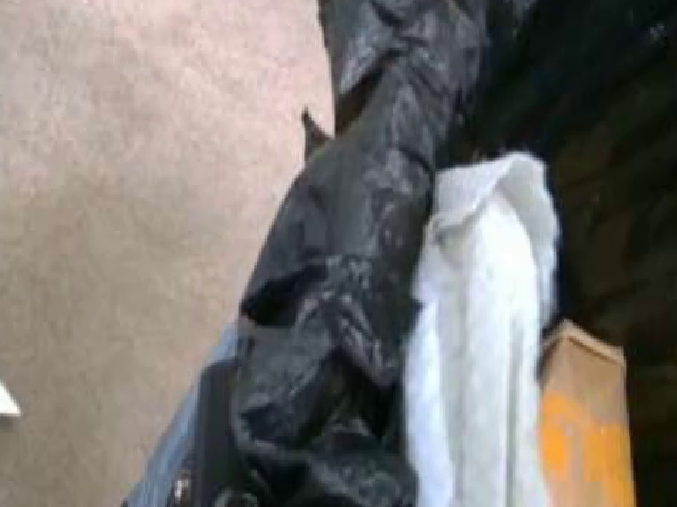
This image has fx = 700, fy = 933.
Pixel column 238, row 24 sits 114.0 centimeters from the camera.
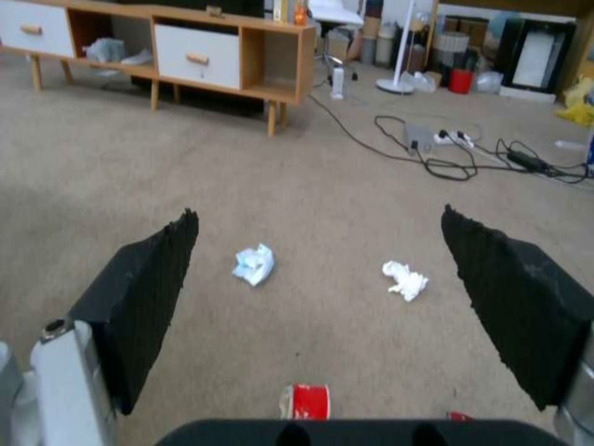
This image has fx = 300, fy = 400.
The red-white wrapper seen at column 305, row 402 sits 50.1 centimeters from the camera.
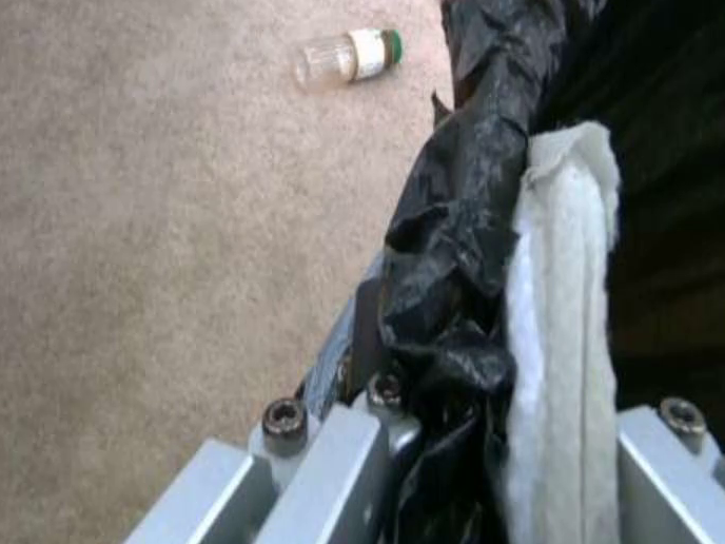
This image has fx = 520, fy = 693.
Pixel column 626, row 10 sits 14.2 centimeters from the camera.
